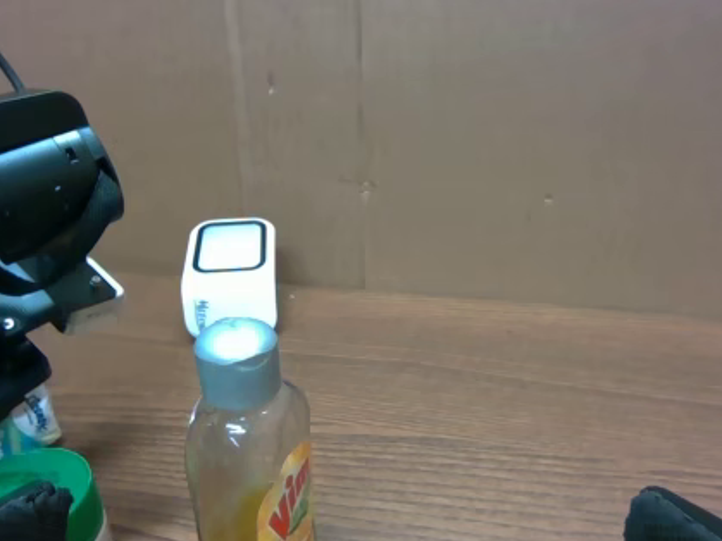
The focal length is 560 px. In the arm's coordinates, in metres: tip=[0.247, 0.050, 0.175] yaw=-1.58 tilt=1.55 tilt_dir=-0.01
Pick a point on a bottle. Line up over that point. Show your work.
Bottle: pixel (248, 445)
Going straight down, the gripper lands: below the picture
Error right in the picture: about -0.044 m
Error up in the picture: about 0.098 m
Picture right, in the arm's axes = (cos(yaw), sin(yaw)) = (cos(-1.58), sin(-1.58)) = (-0.009, -1.000)
Picture up, in the arm's axes = (-sin(yaw), cos(yaw)) = (1.000, -0.009)
Move = error right * picture right + error up * picture up = -0.044 * (-0.009, -1.000) + 0.098 * (1.000, -0.009) = (0.098, 0.043) m
New position = tip + move = (0.247, 0.050) + (0.098, 0.043) = (0.345, 0.093) m
Length of the move = sqrt(0.098^2 + 0.043^2) = 0.107 m
Lined up to begin with (within 0.02 m)? 0.107 >= 0.02, so no
